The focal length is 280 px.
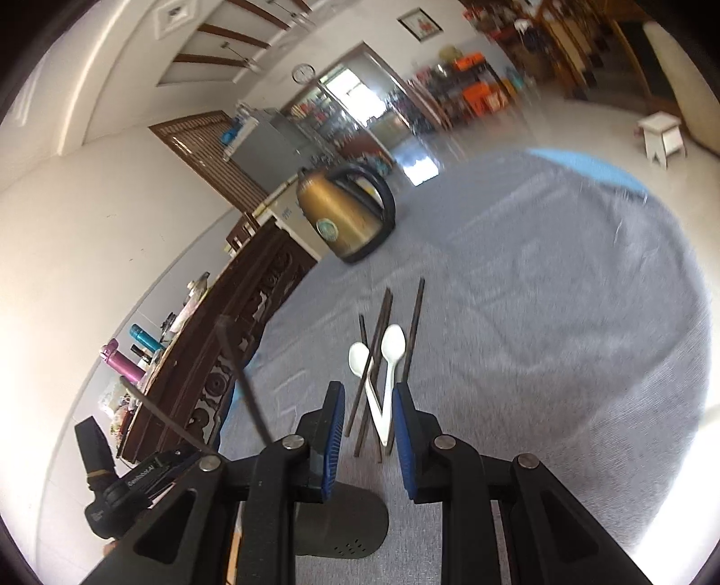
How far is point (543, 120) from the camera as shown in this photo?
169.0cm

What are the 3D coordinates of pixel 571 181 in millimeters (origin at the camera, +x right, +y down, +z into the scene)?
(292, -192, 274)

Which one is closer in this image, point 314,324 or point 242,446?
point 242,446

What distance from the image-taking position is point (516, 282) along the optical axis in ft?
0.863

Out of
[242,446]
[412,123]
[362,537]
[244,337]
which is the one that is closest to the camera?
[362,537]

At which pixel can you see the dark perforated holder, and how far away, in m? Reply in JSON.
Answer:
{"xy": [347, 522], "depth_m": 0.164}

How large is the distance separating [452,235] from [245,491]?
42.2 cm

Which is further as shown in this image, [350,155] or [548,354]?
[350,155]

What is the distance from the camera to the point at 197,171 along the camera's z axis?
2109 millimetres

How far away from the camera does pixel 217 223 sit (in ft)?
6.917

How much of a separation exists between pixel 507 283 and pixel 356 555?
30.3 centimetres

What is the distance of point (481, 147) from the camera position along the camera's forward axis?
2149 mm

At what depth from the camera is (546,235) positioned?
0.870ft

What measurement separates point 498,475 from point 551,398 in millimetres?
148

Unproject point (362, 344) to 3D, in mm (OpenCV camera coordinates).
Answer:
(-3, 37, 364)

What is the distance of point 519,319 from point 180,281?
2.004m

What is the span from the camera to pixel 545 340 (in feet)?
0.660

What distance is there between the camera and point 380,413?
28.3 centimetres
